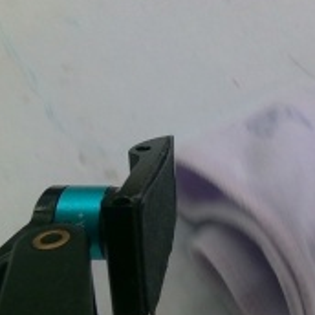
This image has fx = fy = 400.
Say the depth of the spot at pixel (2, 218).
0.165 m
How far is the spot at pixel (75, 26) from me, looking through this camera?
0.224 m
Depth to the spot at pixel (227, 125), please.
0.195 m
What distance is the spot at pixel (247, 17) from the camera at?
0.241 m
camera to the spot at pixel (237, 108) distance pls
0.201 m
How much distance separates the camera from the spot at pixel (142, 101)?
0.200 m
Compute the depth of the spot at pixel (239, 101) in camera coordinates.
0.204 m
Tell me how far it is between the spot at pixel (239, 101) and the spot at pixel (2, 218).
0.120 m
